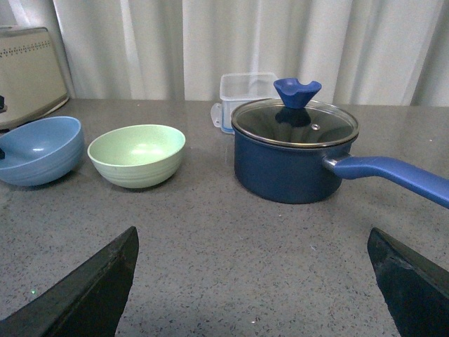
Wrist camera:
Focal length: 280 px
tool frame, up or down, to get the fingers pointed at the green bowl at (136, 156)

Down

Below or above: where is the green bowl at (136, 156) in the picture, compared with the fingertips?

Above

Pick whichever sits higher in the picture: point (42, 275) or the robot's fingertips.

The robot's fingertips

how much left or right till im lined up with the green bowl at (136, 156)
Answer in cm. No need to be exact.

Left: 15 cm

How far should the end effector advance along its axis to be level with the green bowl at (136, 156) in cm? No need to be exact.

32 cm

